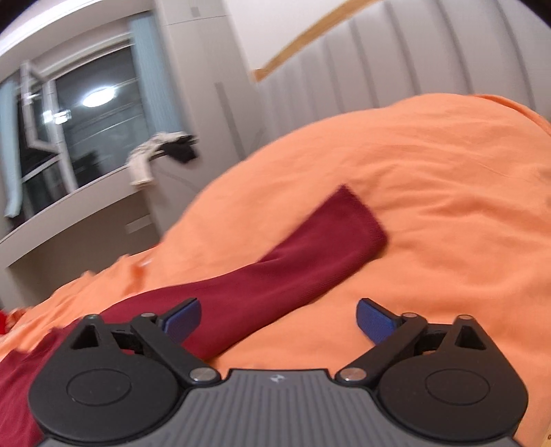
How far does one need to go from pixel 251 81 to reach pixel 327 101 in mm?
1126

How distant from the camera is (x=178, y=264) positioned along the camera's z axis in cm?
29.9

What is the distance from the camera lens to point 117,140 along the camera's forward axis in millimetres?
2020

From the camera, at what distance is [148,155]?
1.455 m

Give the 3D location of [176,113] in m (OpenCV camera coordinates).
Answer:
(-0.886, -1.087, 1.863)

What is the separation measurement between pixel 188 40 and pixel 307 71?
4.124 feet

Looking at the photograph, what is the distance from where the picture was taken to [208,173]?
168.9 centimetres

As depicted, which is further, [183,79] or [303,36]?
[183,79]

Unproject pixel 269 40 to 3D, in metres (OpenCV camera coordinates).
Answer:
(-0.064, -1.308, 1.284)

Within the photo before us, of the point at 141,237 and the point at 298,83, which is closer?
the point at 298,83

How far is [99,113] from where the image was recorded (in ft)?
6.085

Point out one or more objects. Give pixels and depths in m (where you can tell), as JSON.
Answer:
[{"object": "outstretched sleeve", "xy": [293, 272]}, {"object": "padded headboard", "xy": [396, 58], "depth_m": 0.535}]

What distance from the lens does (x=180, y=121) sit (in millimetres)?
1869

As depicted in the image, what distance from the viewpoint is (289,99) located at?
3.488ft

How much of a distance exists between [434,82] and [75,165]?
275.3cm

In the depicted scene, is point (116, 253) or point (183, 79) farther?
point (116, 253)

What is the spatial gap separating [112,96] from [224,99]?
1403 mm

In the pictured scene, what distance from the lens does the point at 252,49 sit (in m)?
1.497
